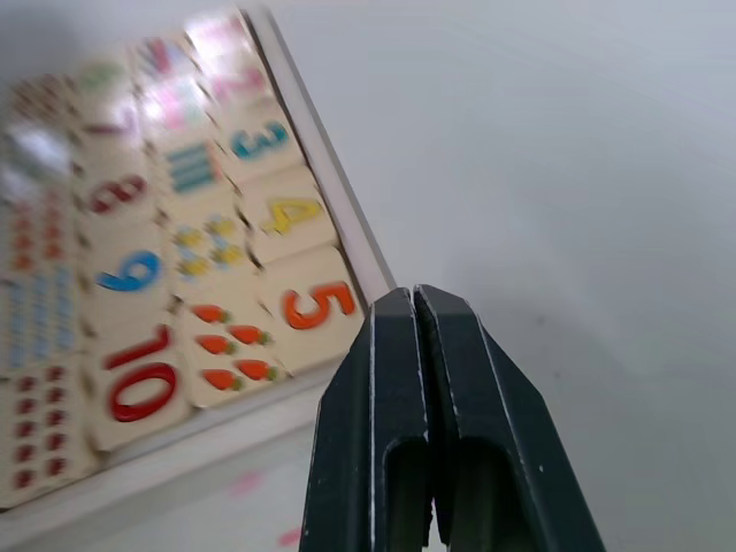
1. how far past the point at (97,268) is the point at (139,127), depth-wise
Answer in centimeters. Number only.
3.0
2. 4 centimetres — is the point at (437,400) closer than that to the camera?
No.
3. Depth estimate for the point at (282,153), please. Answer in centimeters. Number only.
16.3
